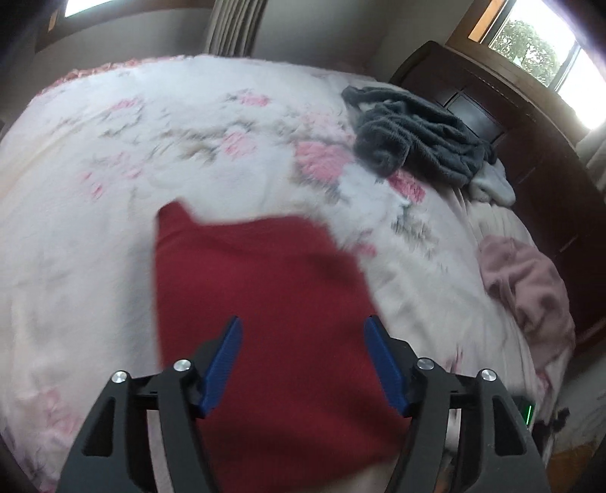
the spot at pixel x=166, y=133 depth: 37.5 centimeters
farther one between the spot at pixel x=272, y=176 and the spot at pixel x=398, y=393: the spot at pixel x=272, y=176
depth of the spot at pixel x=327, y=124: 53.4 centimeters
